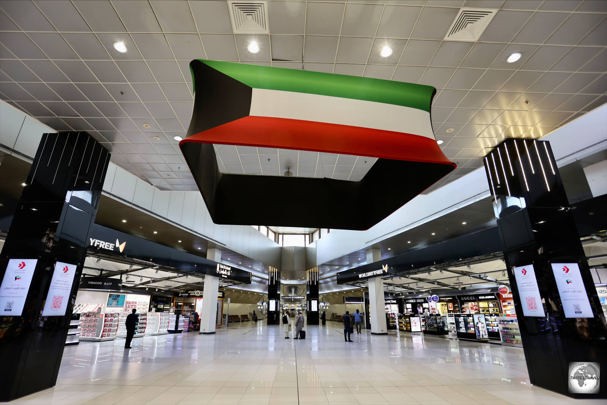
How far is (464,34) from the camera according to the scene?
4.32 metres

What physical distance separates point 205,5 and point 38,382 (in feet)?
23.3

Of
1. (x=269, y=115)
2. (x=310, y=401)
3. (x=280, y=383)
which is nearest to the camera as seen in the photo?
(x=269, y=115)

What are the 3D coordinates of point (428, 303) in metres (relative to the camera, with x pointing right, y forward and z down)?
(9.17, 21.25, 7.43)

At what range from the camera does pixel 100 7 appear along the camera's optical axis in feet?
13.0

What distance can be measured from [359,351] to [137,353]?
7.91m

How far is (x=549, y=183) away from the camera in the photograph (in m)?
6.53

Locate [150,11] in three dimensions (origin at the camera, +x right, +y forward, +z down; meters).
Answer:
(-2.12, 4.01, -2.64)

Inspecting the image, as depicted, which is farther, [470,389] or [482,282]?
[482,282]

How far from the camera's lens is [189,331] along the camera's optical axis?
20094 millimetres

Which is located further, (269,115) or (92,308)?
(92,308)

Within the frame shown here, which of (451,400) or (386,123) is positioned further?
(451,400)

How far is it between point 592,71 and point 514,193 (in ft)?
8.89

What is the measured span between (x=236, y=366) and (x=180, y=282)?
16844 millimetres

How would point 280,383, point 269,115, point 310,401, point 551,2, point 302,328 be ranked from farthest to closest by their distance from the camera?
point 302,328, point 280,383, point 310,401, point 551,2, point 269,115

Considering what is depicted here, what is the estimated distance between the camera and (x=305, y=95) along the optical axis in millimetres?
3270

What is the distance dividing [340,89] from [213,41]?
2415mm

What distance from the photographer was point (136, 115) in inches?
243

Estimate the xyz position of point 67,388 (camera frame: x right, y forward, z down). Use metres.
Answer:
(-4.53, 5.56, 3.58)

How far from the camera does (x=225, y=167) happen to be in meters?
8.09

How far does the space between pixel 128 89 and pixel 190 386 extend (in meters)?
5.97

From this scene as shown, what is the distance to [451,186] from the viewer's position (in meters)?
12.0

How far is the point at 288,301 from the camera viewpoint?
52375 millimetres
